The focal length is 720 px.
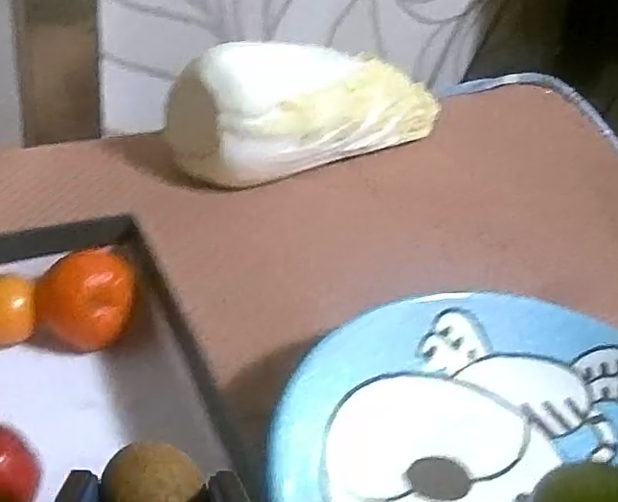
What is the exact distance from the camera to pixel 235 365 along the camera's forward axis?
0.30 meters

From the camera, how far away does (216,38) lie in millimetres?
588

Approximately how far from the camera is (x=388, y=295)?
1.176 feet

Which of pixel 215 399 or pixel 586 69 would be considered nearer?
pixel 215 399

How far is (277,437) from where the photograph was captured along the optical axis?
0.737ft

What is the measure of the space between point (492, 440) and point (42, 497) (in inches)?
6.96

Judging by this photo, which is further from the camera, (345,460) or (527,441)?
(527,441)

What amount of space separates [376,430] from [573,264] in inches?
8.16

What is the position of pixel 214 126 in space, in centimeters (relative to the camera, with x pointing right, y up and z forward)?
(-5.1, 6.9, 39.1)

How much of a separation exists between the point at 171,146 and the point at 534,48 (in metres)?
0.46

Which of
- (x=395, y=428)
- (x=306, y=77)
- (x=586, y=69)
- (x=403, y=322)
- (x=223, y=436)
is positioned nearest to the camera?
(x=223, y=436)

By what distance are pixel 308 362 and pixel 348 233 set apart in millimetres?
154

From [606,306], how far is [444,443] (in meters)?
0.16

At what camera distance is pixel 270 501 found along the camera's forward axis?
204 millimetres

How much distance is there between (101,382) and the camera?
276 millimetres

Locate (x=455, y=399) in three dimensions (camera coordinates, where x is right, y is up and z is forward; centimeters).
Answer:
(6.3, -6.0, 29.3)

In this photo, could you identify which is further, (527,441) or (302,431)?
(527,441)

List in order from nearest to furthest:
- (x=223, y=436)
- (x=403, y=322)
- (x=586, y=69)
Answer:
(x=223, y=436) → (x=403, y=322) → (x=586, y=69)

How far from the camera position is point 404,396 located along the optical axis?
0.28 m

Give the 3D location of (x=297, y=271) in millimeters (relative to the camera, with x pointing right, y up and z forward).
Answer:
(-6, -10, 365)

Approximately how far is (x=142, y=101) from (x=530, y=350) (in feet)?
1.31

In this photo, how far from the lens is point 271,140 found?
0.40 metres

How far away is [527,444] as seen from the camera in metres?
0.28
